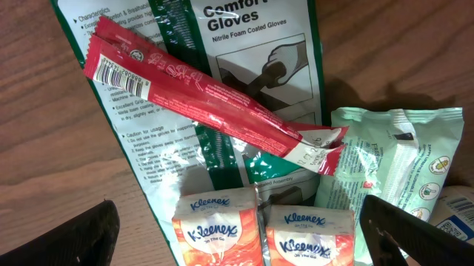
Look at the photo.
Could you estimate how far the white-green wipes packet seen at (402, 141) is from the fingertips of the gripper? 4.4 inches.
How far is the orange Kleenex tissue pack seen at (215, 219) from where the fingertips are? 2.0 inches.
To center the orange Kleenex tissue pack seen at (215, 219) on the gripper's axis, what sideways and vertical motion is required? Left 0.5 inches, down 1.4 inches.
